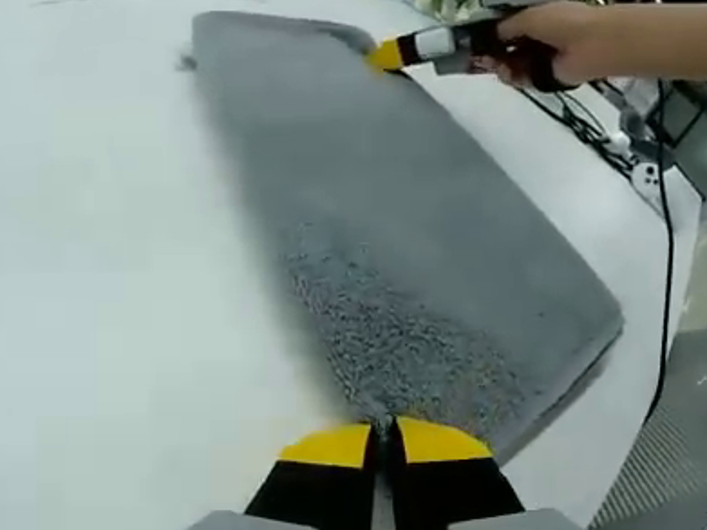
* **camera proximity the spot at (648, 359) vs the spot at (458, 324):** The spot at (458, 324)
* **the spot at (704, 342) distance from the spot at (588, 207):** 188 millimetres
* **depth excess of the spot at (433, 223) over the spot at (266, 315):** 43 millimetres
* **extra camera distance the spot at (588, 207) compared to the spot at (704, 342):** 112 millimetres
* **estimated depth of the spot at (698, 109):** 3660 millimetres
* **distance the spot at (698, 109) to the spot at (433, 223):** 6614 millimetres
